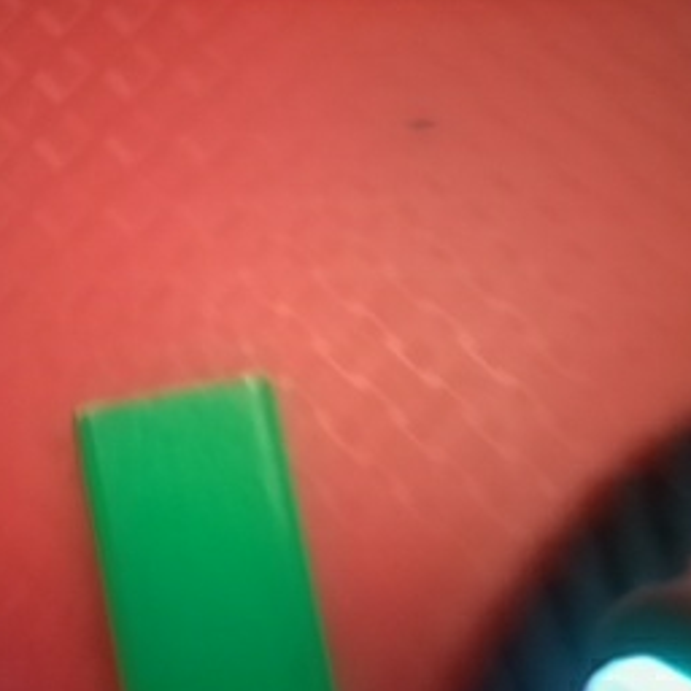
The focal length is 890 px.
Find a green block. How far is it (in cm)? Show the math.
Location: (206, 568)
Edges: (113, 629), (312, 589)
Apparent size = √((312 − 113)² + (629 − 589)²) = 203 px
True size ≈ 2.8 cm
Depth = focal length × true size / apparent size = 890 × 2.8 / 203 = 12.3 cm
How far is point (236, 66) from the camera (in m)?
0.142
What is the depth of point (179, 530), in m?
0.122
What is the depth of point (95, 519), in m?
0.123
